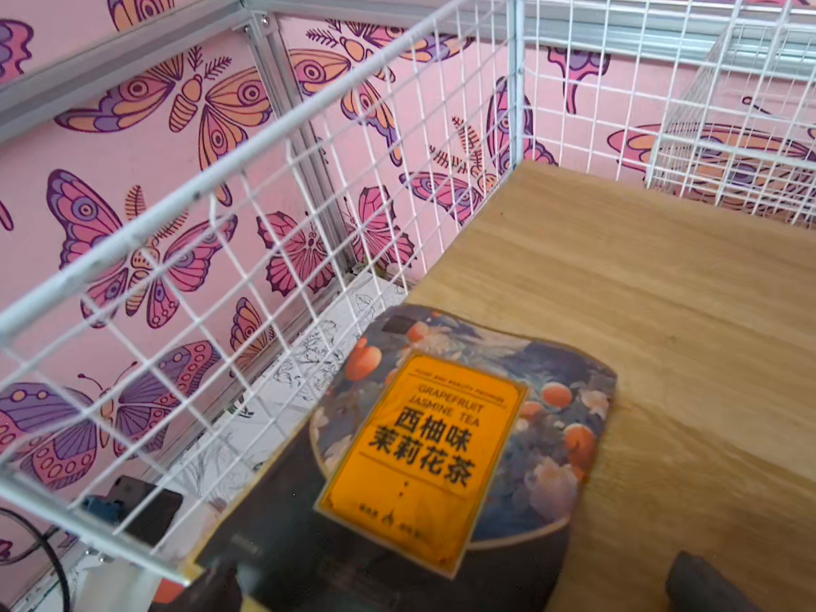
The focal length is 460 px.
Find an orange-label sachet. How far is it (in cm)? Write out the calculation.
Location: (404, 491)
Edges: (382, 544), (467, 367)
Span in the image = √((467 - 382)² + (544 - 367)²) = 196 px
Physical span ≈ 4.8 cm
Depth = focal length × physical span / span in the image = 460 × 4.8 / 196 = 11.3 cm
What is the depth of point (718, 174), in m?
0.404
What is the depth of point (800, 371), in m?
0.128
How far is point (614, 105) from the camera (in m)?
0.426
